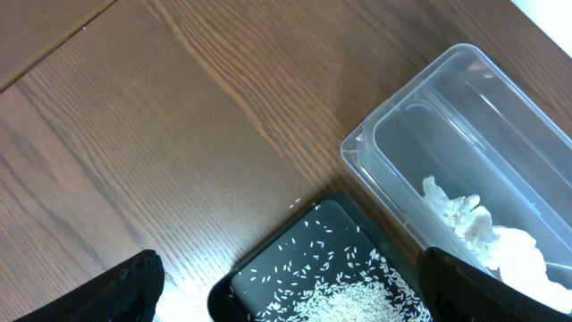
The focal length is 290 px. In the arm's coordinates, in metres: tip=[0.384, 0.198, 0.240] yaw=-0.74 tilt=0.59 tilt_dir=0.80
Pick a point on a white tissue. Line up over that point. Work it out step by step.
White tissue: pixel (501, 245)
Going straight down, the gripper lands at: (282, 217)
Gap right in the image ≈ 0.227 m
Gap up in the image ≈ -0.024 m
Image right, in the arm's axes = (cos(yaw), sin(yaw)) = (cos(-0.74), sin(-0.74)) = (0.738, -0.674)
Image up, in the arm's axes = (-sin(yaw), cos(yaw)) = (0.674, 0.738)
Move = gap right × image right + gap up × image up = 0.227 × (0.738, -0.674) + (-0.024) × (0.674, 0.738) = (0.151, -0.171) m
Target = tip + move = (0.384, 0.198) + (0.151, -0.171) = (0.535, 0.027) m
Length of the move = √(0.151² + (-0.171)²) = 0.228 m
Already lined up (within 0.02 m)? 0.228 ≥ 0.02, so no
